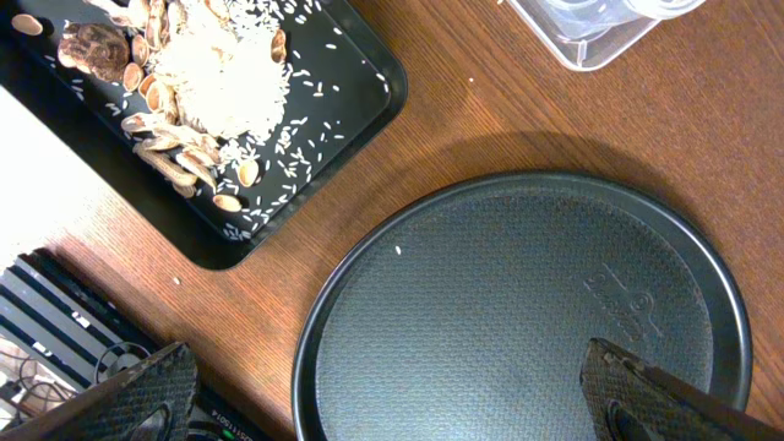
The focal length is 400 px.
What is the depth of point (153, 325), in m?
0.321
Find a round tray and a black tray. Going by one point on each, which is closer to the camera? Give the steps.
Round tray: pixel (532, 262), depth: about 31.3 cm
Black tray: pixel (358, 66), depth: about 28.0 cm
Compare the depths: 28.0 < 31.3
Closer: black tray
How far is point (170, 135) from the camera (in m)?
0.283
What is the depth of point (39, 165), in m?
0.292
